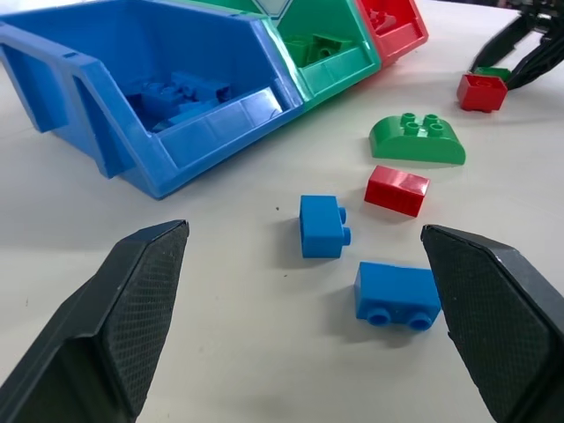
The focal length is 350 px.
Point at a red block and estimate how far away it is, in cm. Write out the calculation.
Position in the image: (394, 189)
Edges: (368, 181), (423, 198)
Span in the image = √((423 - 368)² + (198 - 181)²) = 58 px
True span ≈ 3.1 cm
Depth = focal length × true span / span in the image = 350 × 3.1 / 58 = 18.7 cm
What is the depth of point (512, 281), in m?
0.07
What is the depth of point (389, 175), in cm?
20.1
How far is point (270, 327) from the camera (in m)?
0.14
